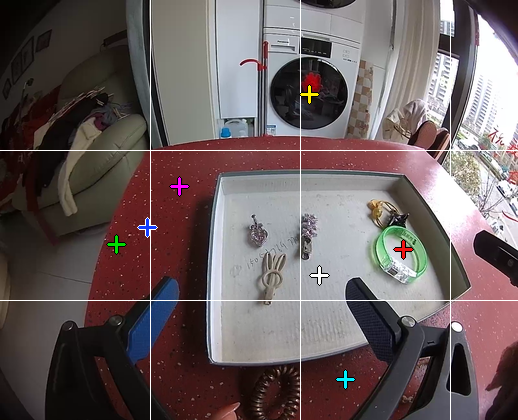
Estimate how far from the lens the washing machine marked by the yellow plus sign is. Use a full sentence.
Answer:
From where the picture was taken, the washing machine marked by the yellow plus sign is about 1009 millimetres away.
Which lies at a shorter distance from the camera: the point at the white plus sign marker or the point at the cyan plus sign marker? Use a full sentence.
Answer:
Between the point at the white plus sign marker and the point at the cyan plus sign marker, the one closer to the camera is the point at the cyan plus sign marker.
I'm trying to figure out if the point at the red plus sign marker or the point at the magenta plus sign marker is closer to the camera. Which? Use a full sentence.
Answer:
Of the point at the red plus sign marker and the point at the magenta plus sign marker, the shallower in depth is the point at the red plus sign marker.
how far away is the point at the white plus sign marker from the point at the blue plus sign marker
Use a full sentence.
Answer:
From the point at the blue plus sign marker to the point at the white plus sign marker it is 216 millimetres.
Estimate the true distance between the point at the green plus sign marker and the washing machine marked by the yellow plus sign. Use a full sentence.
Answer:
The Euclidean distance from the point at the green plus sign marker to the washing machine marked by the yellow plus sign measures 1228 millimetres.
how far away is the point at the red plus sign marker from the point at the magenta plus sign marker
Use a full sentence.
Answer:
The 3D distance between the point at the magenta plus sign marker and the point at the red plus sign marker comes to 327 millimetres.
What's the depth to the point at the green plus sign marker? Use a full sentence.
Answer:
In camera coordinates, the point at the green plus sign marker has a depth of 211 millimetres.
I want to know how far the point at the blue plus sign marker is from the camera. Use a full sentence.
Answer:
The distance from the camera to the point at the blue plus sign marker is 232 millimetres.
